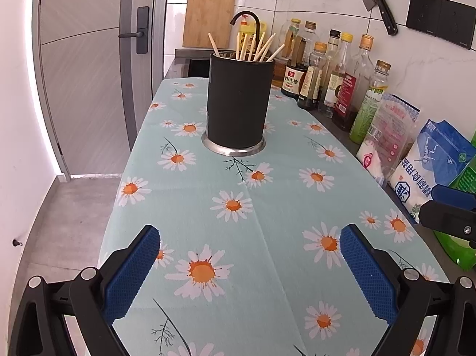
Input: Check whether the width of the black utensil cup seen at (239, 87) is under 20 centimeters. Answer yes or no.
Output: yes
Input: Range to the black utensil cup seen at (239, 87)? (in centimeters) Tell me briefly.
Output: Its depth is about 32.6 centimeters.
